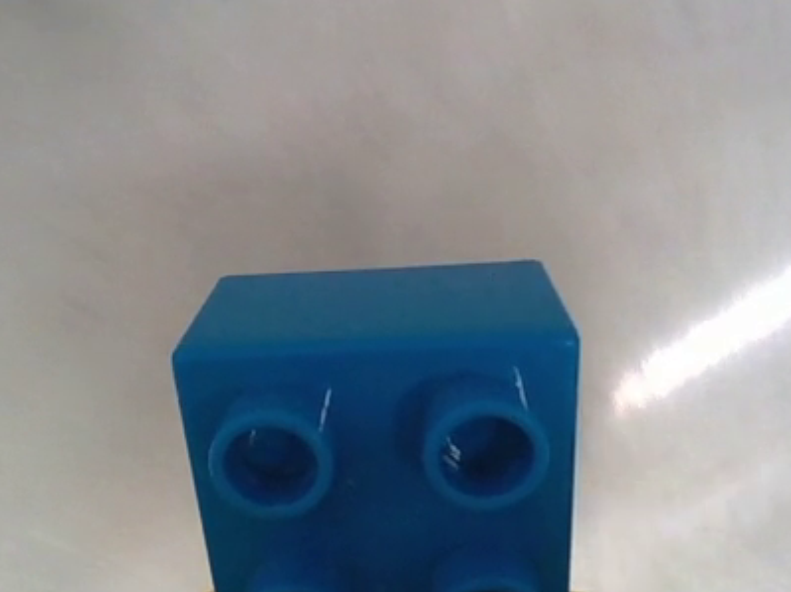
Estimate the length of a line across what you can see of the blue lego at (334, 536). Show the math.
True span ≈ 3.1 cm
Opposite edges: (205, 536), (569, 536)
Span in pixels = 569 - 205 = 364 px
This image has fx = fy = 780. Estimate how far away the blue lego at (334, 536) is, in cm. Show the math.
Depth = focal length * true span / span in pixels = 780 * 3.1 / 364 = 6.6 cm
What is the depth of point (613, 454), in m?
0.12
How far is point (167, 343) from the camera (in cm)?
11.8
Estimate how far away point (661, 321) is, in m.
0.11
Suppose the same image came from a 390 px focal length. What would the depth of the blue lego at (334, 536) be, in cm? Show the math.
Depth = focal length * true span / span in pixels = 390 * 3.1 / 364 = 3.3 cm
